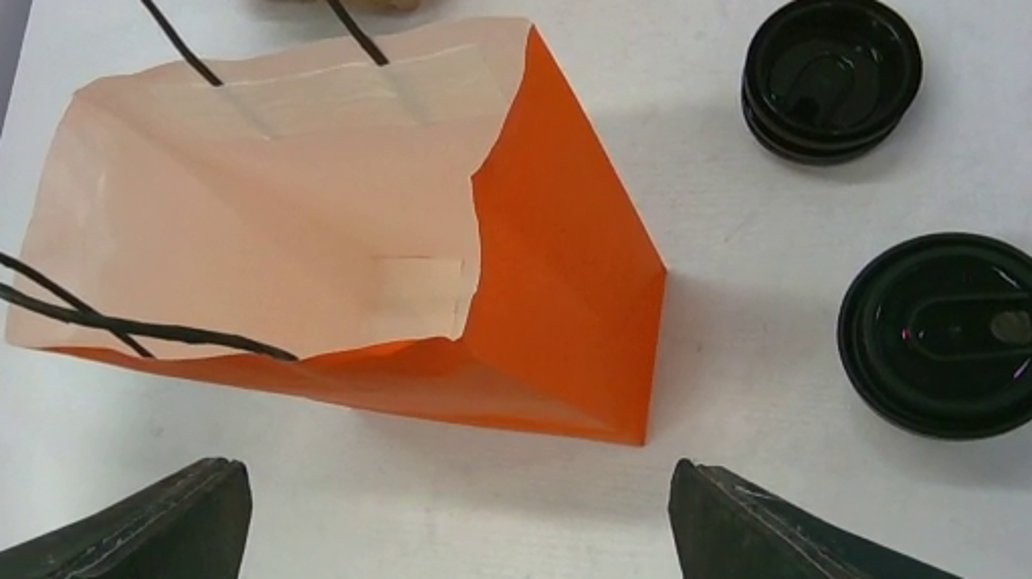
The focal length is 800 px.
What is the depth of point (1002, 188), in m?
0.420
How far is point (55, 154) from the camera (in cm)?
33.4
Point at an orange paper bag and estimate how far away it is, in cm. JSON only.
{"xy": [417, 222], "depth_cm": 46.0}
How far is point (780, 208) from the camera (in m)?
0.467
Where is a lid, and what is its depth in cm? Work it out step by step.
Pixel: (956, 325)
Edges: (957, 235), (957, 438)
Span in pixels = 438 - 235 = 203 px
True span: about 8.6 cm
Depth = focal length * true span / span in pixels = 800 * 8.6 / 203 = 33.9 cm
